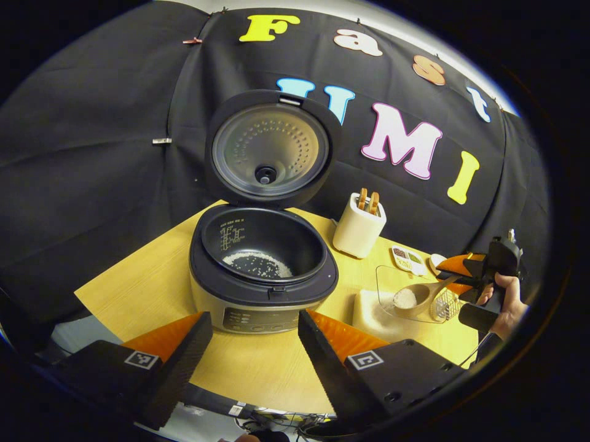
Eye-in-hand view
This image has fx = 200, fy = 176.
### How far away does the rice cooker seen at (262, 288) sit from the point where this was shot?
Somewhere near 21.2 cm.

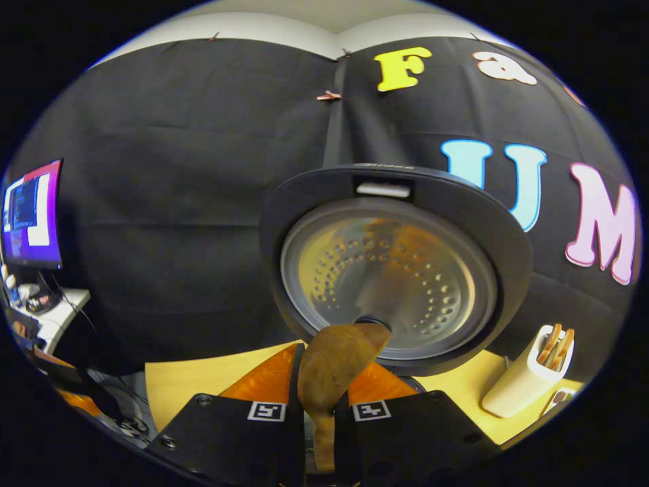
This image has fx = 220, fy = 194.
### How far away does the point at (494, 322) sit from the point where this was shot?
Somewhere near 11.6 cm.

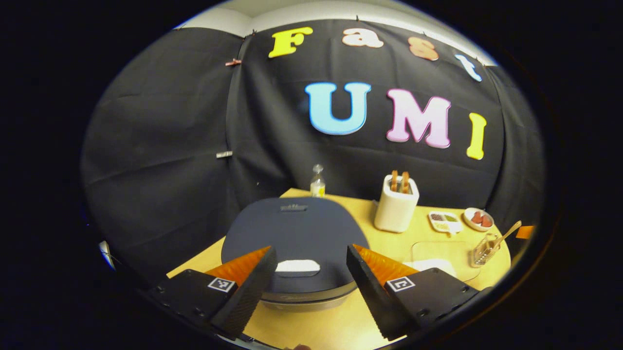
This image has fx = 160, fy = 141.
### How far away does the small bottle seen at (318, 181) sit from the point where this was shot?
Somewhere near 64.9 cm.

